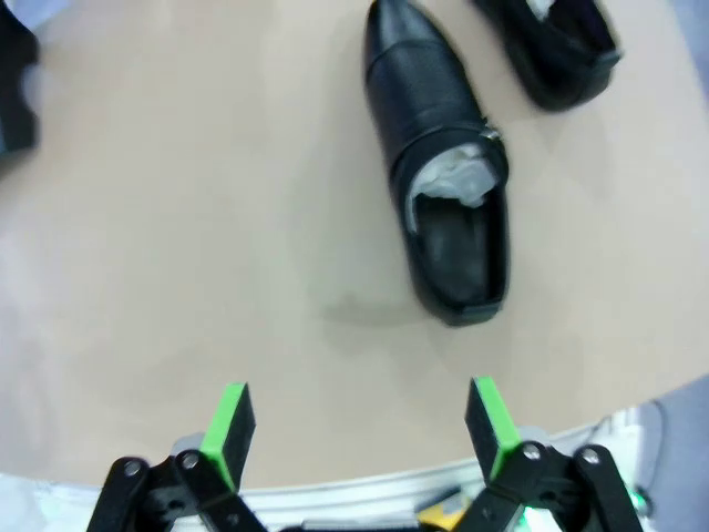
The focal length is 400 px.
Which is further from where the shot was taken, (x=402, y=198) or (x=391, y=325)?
(x=391, y=325)

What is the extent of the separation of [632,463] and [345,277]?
0.51 metres

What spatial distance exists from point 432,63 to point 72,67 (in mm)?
391

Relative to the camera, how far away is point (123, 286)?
0.34 meters

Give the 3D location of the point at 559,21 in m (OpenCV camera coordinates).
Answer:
(0.172, -0.212, 0.259)

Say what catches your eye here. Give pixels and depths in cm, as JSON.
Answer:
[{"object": "shoe", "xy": [443, 222], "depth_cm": 29.1}]

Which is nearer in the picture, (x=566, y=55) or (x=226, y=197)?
(x=566, y=55)

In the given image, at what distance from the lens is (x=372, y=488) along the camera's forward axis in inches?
19.15

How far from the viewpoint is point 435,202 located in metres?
0.29

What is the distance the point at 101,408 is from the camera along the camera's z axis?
1.168 ft

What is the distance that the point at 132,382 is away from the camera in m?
0.35

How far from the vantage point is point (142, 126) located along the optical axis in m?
0.33

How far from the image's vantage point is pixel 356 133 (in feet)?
1.06

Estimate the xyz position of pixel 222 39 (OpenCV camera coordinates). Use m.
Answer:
(-0.125, -0.222, 0.321)

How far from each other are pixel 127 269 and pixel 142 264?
0.02 meters

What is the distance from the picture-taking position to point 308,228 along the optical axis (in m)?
0.33

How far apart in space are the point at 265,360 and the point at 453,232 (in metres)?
0.19

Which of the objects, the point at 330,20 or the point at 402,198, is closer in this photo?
the point at 402,198
